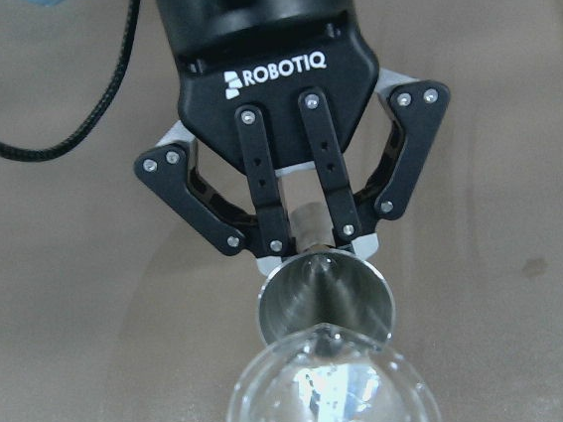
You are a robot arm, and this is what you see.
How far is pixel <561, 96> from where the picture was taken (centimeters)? It's roughly 35 cm from the lens.
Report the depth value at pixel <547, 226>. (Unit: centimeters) Around 33 cm.
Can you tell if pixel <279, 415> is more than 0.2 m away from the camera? no
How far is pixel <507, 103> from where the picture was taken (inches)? The depth is 14 in.
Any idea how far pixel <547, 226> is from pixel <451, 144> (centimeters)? They're about 9 cm apart.
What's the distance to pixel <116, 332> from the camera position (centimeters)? Somewhere near 35 cm.
